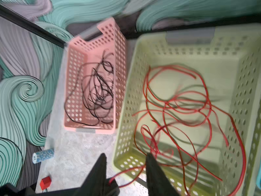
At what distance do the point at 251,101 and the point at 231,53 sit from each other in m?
0.103

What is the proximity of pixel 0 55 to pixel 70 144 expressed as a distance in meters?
0.428

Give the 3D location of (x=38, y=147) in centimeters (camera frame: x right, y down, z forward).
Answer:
(-49.7, 25.0, 57.2)

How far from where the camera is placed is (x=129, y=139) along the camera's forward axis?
298 mm

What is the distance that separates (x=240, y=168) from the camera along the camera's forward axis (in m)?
0.161

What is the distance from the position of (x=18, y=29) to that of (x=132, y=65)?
0.549m

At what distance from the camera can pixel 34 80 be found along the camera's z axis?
0.512m

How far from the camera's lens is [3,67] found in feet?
1.372

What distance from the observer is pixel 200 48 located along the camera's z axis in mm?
231

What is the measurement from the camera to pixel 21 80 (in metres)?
0.471

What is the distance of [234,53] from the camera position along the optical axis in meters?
0.218

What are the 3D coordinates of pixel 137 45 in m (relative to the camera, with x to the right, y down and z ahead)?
(0.015, -0.114, 0.255)

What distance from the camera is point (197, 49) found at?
0.238 meters

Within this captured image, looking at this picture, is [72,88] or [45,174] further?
[45,174]

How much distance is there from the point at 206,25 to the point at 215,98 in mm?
179

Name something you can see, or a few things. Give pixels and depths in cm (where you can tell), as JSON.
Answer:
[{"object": "red strand", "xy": [127, 171]}, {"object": "pink basket", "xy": [73, 84], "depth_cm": 39.1}]

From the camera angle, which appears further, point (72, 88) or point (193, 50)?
point (72, 88)

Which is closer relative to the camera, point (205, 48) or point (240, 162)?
point (240, 162)
